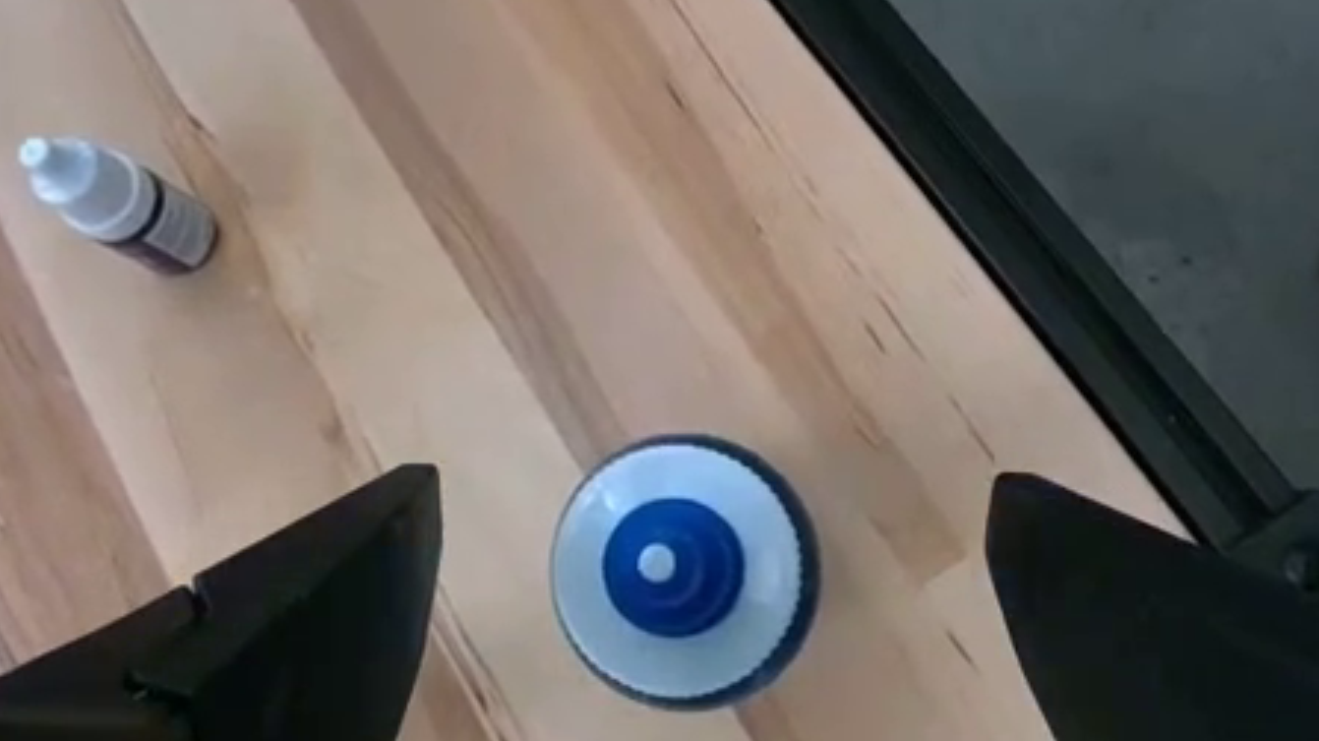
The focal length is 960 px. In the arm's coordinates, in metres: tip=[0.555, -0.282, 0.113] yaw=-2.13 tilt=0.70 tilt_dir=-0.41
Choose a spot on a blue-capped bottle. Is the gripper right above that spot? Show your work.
Blue-capped bottle: at (683, 568)
Going straight down, the gripper lands at: (736, 520)
Gap right in the picture ≈ -0.005 m
Gap up in the picture ≈ -0.007 m
Picture right, in the arm's axes = (cos(yaw), sin(yaw)) = (cos(-2.13), sin(-2.13)) = (-0.531, -0.848)
Picture up, in the arm's axes = (-sin(yaw), cos(yaw)) = (0.848, -0.531)
Move = gap right × picture right + gap up × picture up = -0.005 × (-0.531, -0.848) + (-0.007) × (0.848, -0.531) = (-0.003, 0.008) m
Target = tip + move = (0.555, -0.282) + (-0.003, 0.008) = (0.552, -0.274) m
Length of the move = √((-0.003)² + 0.008²) = 0.009 m
Lined up (within 0.02 m)? 0.009 < 0.02, so yes
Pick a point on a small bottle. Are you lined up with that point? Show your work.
Small bottle: at (119, 205)
Going straight down, the gripper lands at: (736, 520)
Gap right in the picture ≈ -0.125 m
Gap up in the picture ≈ 0.075 m
Picture right, in the arm's axes = (cos(yaw), sin(yaw)) = (cos(-2.13), sin(-2.13)) = (-0.531, -0.848)
Picture up, in the arm's axes = (-sin(yaw), cos(yaw)) = (0.848, -0.531)
Move = gap right × picture right + gap up × picture up = -0.125 × (-0.531, -0.848) + 0.075 × (0.848, -0.531) = (0.130, 0.066) m
Target = tip + move = (0.555, -0.282) + (0.130, 0.066) = (0.685, -0.216) m
Length of the move = √(0.130² + 0.066²) = 0.146 m
Lined up (within 0.02 m)? 0.146 ≥ 0.02, so no
